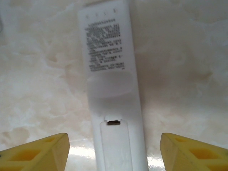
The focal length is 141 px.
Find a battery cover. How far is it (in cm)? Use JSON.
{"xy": [115, 146], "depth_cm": 12.4}
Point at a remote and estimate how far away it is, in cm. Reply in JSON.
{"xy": [110, 82], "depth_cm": 12.4}
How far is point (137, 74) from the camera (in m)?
0.14
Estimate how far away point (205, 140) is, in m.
0.13
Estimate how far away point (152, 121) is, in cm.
13.7
